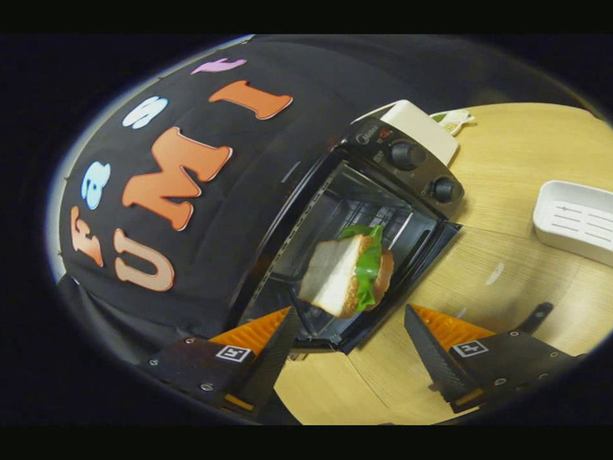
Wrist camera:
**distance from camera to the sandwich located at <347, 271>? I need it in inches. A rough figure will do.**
Approximately 8in.

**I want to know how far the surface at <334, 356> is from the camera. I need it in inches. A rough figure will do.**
Approximately 12in.

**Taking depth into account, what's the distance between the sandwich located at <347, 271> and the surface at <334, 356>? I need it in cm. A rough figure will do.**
Just about 22cm.

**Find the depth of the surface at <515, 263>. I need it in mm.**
Maybe 126mm.

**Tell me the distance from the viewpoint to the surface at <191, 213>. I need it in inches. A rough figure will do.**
About 23in from the camera.

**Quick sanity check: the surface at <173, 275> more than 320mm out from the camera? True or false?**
true

